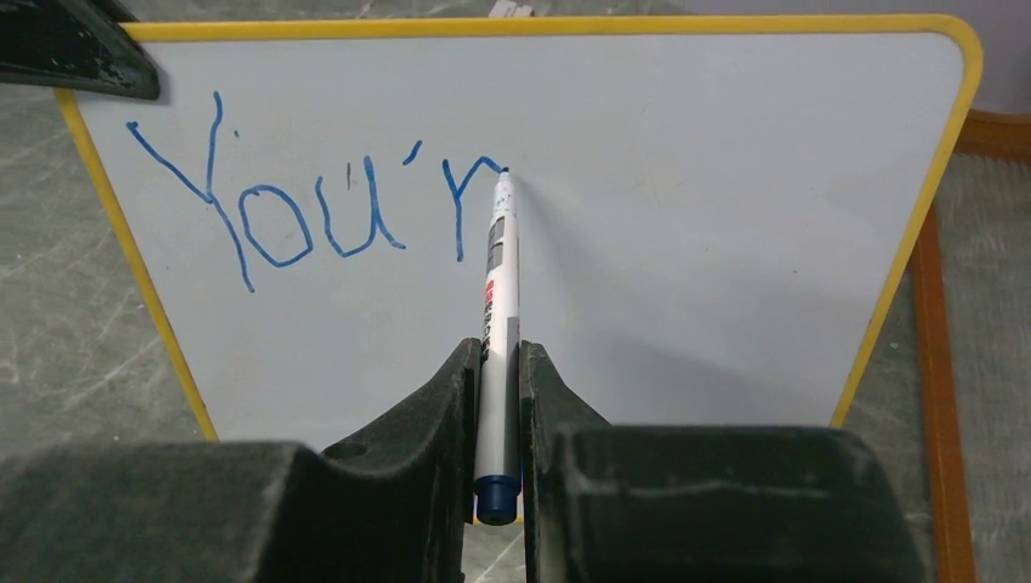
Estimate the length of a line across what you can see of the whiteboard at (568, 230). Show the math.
Actual size ≈ 34.4 cm
Endpoints: (120, 237), (917, 226)
Size in pixels = √((917 - 120)² + (237 - 226)²) = 797 px
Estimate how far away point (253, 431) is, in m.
0.286
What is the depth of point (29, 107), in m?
0.476
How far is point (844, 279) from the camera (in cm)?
23.6
